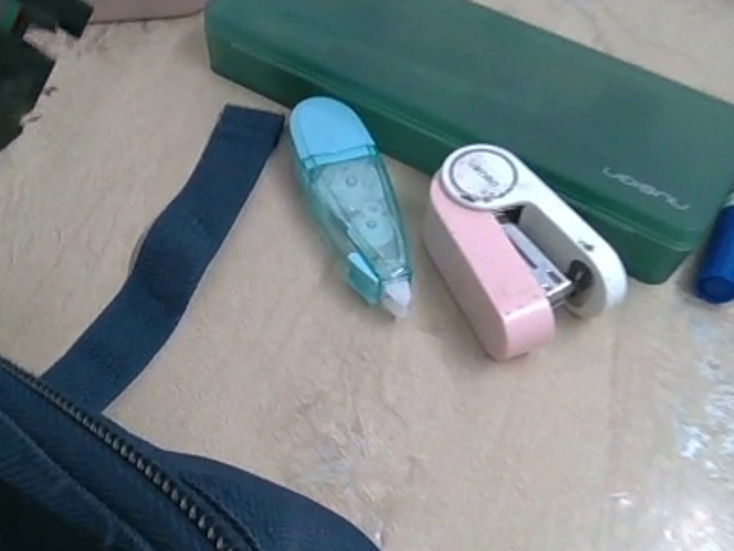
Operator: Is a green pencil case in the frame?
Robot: Yep.
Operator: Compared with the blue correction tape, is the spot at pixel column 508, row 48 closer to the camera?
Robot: Nope.
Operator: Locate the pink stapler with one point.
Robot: column 516, row 255
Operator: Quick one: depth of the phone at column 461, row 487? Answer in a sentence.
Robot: The camera can't see the phone from here.
